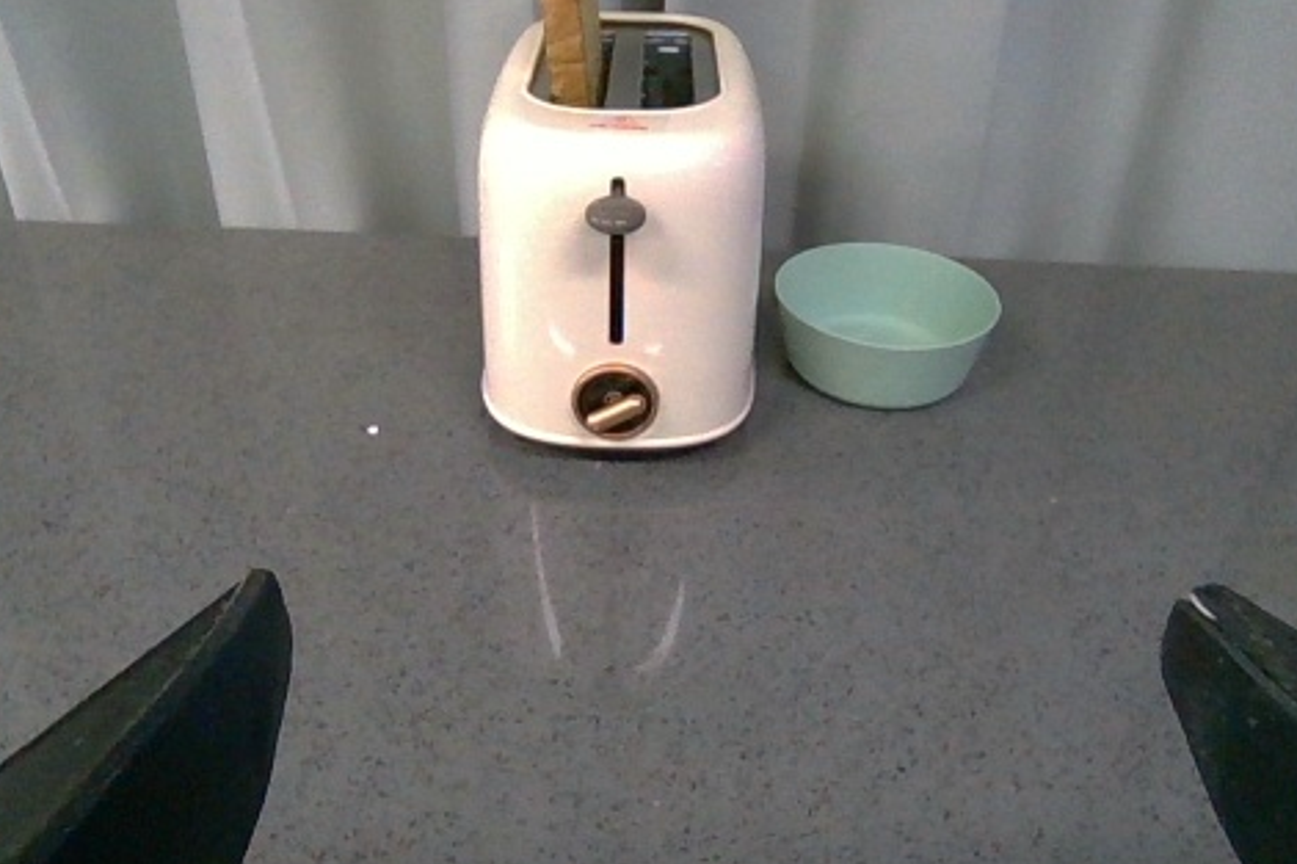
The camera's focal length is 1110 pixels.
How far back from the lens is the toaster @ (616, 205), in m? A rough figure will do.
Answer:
0.44 m.
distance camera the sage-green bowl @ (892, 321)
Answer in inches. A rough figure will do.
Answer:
26 in.
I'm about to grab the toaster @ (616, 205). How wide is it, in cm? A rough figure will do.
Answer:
12 cm.
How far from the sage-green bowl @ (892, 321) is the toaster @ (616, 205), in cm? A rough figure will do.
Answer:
27 cm.
